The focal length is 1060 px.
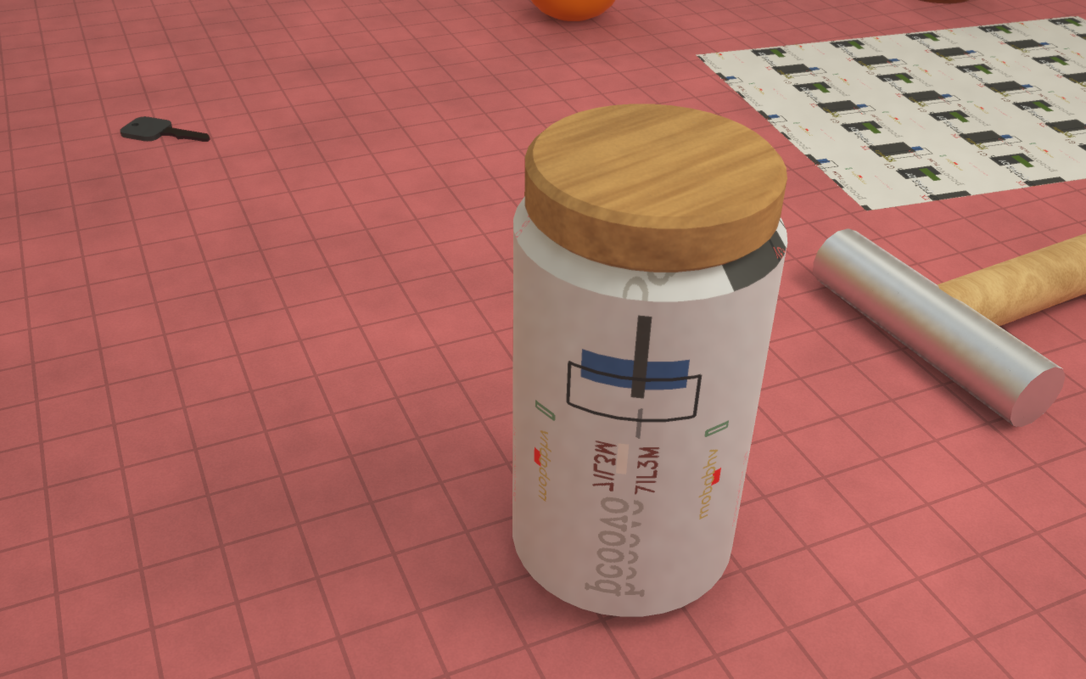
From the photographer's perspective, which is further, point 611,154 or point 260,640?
point 260,640

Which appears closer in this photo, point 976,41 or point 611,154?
point 611,154

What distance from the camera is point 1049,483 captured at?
0.375 m

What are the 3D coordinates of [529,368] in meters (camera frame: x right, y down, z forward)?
(-0.004, 0.008, 0.284)

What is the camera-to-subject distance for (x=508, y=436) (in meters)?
0.389

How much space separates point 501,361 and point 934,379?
172 mm

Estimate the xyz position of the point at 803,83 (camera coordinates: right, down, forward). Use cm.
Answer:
(16.0, -15.7, 65.5)

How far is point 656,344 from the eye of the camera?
0.842ft

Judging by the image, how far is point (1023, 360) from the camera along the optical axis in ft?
1.276

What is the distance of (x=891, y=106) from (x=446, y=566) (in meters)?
0.430

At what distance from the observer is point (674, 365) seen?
26.1 cm

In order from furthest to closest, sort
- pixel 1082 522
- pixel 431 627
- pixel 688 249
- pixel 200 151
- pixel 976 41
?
pixel 976 41 → pixel 200 151 → pixel 1082 522 → pixel 431 627 → pixel 688 249

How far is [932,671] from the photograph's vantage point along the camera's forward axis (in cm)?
31.0

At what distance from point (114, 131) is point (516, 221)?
1.289 ft

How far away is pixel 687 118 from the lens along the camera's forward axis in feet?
0.930

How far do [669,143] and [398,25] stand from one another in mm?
496

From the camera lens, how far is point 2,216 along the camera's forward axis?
50.9cm
